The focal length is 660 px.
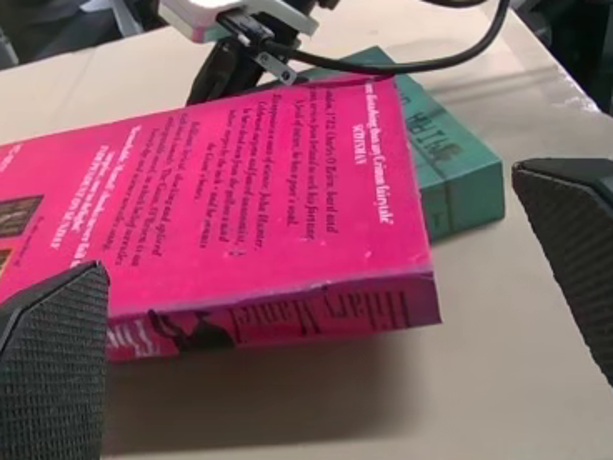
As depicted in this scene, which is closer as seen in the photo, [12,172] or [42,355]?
[42,355]

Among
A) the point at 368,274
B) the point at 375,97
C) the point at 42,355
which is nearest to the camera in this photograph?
the point at 42,355

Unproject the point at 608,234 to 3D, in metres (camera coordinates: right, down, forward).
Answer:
(0.035, 0.000, 0.080)

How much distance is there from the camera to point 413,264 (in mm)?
230

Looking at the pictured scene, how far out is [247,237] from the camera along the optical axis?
0.857ft

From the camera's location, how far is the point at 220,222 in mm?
273

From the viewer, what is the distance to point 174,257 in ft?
0.854

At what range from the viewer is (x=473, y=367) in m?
0.270

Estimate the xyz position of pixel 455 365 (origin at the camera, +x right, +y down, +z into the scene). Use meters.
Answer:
(0.059, 0.054, 0.270)

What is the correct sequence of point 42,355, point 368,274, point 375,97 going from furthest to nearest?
point 375,97
point 368,274
point 42,355

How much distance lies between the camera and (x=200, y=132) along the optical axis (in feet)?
1.101

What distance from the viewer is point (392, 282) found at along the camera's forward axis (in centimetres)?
22.8

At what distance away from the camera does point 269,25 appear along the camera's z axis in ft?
1.260

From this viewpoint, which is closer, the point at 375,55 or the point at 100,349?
the point at 100,349

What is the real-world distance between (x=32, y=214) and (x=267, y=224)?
12.5 centimetres

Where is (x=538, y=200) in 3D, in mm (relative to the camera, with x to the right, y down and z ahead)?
(35, -4, 102)

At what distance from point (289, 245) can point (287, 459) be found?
0.077 meters

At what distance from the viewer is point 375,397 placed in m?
0.258

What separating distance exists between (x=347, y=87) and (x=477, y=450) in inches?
7.40

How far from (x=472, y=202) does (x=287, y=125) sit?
3.84 inches

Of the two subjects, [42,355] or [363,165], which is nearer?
[42,355]

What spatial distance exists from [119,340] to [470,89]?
309 millimetres

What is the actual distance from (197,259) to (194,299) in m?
0.024
